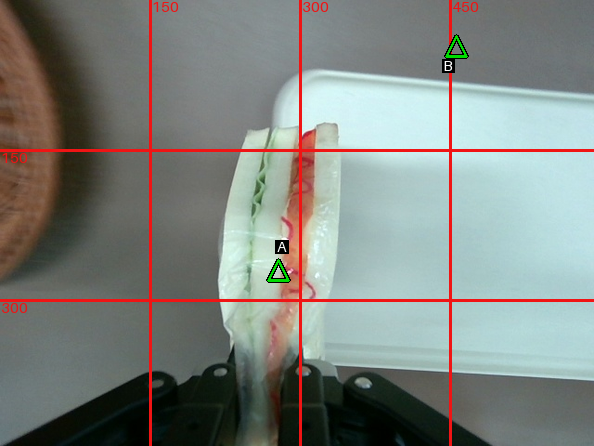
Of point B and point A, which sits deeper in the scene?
point B
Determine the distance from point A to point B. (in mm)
240 millimetres
